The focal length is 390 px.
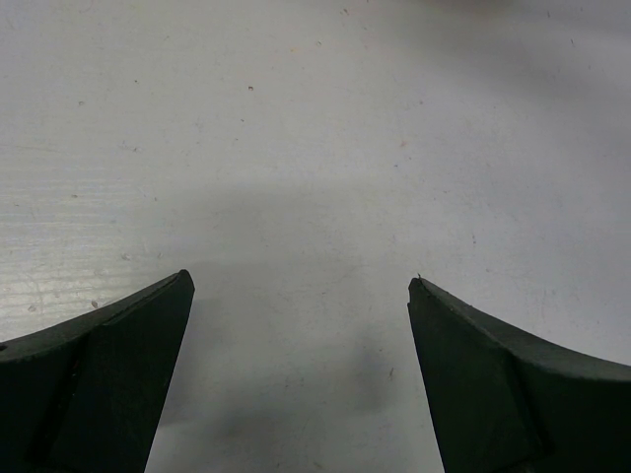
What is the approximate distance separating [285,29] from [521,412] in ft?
0.819

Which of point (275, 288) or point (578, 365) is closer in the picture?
point (578, 365)

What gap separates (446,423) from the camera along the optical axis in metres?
0.107

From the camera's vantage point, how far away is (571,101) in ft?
1.146

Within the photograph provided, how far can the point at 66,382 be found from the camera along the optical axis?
0.076 meters

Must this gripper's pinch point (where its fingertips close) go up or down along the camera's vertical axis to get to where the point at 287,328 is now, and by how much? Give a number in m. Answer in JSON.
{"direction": "down", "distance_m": 0.027}

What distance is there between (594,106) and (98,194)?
0.421 m

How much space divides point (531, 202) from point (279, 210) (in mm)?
201

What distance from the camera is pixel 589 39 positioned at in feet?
1.290

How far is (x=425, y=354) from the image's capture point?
0.128 m

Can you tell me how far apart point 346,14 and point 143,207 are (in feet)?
0.650

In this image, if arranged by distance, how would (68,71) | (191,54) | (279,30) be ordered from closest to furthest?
(68,71) → (191,54) → (279,30)

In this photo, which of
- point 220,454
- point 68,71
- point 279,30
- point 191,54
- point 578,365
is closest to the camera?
point 578,365

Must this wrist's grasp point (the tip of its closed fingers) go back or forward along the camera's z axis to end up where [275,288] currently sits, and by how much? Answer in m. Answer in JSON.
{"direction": "forward", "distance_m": 0.048}

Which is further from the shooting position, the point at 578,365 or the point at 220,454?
the point at 220,454

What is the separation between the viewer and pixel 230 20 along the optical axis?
23.3cm

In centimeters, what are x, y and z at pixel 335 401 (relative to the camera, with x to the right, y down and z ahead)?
(1.1, 8.2, 19.3)

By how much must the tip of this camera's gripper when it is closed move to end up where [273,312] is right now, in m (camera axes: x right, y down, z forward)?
(-0.014, 0.019, 0.044)

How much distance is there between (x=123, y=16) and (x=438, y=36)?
22.6cm

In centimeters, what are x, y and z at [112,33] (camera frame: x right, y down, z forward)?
(-10.7, -10.9, 20.2)

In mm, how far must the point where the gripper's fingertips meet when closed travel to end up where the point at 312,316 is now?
56

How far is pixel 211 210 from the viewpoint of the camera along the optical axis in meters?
0.196

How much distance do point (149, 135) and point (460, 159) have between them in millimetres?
204

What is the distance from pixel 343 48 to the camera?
0.261 meters

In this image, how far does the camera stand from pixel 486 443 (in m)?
0.083

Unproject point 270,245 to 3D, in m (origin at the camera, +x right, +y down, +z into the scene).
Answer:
(-0.023, 0.004, 0.203)

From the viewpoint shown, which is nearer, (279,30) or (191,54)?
(191,54)
